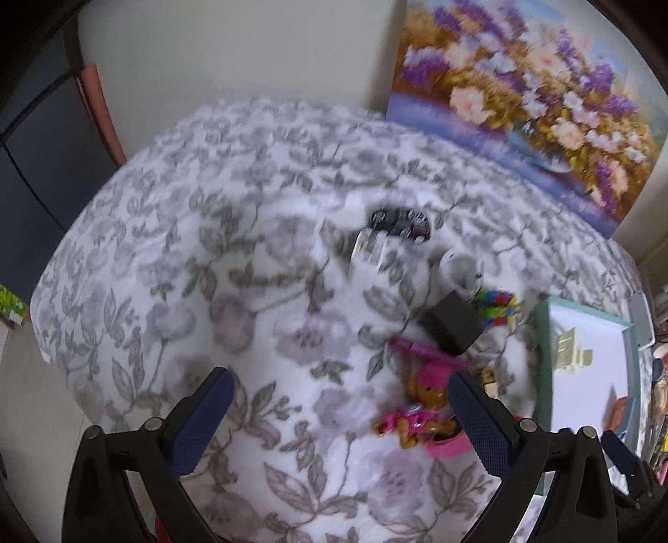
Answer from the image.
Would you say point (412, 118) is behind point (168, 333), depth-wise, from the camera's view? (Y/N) Y
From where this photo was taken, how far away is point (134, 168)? 35.8 cm
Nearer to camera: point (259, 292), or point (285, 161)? point (259, 292)
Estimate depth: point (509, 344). 23.3 cm
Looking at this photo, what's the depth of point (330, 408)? 20.4 cm
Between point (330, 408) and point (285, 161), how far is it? 33.5 cm
